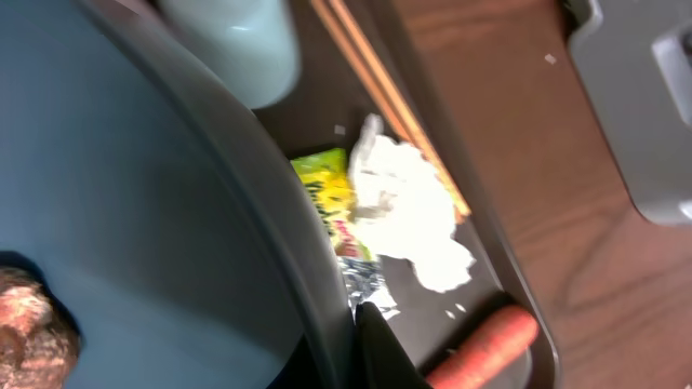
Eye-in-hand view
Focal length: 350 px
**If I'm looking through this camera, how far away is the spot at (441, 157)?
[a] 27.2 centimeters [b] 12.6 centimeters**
[a]

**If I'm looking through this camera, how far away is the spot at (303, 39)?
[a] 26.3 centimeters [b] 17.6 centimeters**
[a]

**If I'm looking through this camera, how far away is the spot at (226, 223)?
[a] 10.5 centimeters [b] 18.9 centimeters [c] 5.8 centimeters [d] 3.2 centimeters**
[a]

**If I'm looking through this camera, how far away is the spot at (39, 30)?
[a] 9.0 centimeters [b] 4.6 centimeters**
[a]

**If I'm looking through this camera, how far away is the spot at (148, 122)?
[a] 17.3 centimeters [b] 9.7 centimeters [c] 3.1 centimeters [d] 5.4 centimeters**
[b]

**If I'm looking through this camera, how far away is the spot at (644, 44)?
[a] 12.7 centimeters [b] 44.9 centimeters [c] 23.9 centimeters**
[c]

